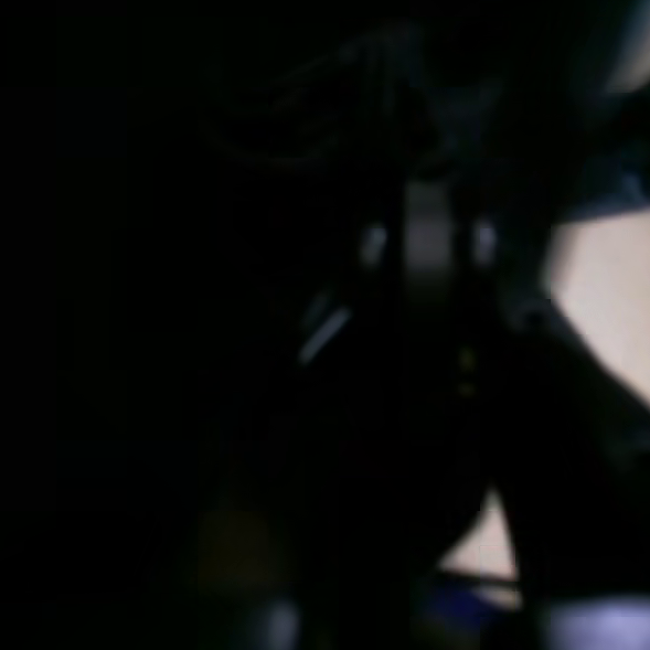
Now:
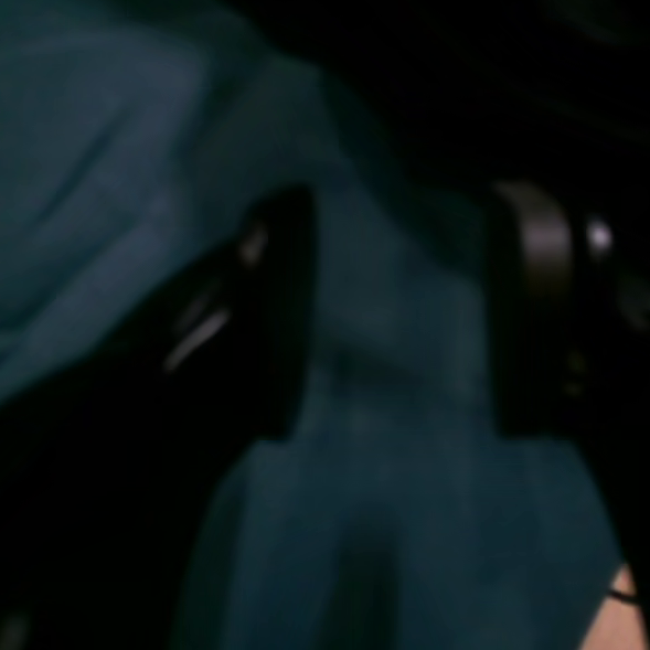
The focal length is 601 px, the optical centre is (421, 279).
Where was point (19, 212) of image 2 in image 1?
out of view
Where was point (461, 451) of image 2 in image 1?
out of view
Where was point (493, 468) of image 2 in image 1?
out of view
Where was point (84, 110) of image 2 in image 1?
out of view
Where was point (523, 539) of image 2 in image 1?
out of view
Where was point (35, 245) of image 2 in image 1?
out of view
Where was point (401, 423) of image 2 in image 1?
out of view
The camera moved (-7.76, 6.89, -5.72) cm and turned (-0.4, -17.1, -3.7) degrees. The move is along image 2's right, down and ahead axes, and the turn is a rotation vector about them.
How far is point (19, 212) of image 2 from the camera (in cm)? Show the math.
Same point in image 1: out of view, so can't triangulate
Estimated depth ≈ 12.7 cm
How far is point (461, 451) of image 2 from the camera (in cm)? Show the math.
Same point in image 1: out of view, so can't triangulate
Estimated depth ≈ 16.1 cm
